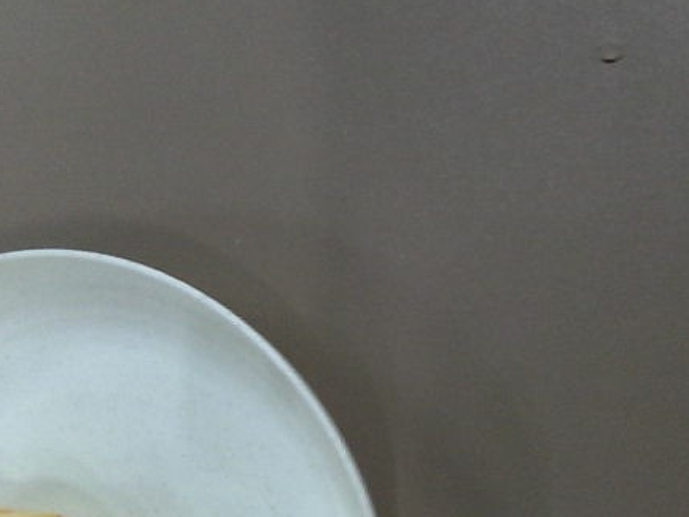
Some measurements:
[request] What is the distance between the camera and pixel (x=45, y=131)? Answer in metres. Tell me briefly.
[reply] In this image, the depth of pixel (x=45, y=131) is roughly 0.248 metres.
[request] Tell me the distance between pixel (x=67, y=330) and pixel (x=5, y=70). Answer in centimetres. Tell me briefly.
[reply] The distance of pixel (x=67, y=330) from pixel (x=5, y=70) is about 9.1 centimetres.
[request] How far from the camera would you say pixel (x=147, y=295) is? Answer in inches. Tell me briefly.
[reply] Measured from the camera, pixel (x=147, y=295) is 8.5 inches away.
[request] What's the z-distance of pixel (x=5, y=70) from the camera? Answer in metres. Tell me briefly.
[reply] From where the picture was taken, pixel (x=5, y=70) is about 0.253 metres away.
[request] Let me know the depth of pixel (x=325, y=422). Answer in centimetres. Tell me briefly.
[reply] Pixel (x=325, y=422) lies at roughly 20.1 centimetres from the camera.
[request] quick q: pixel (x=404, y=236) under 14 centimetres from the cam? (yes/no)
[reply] no
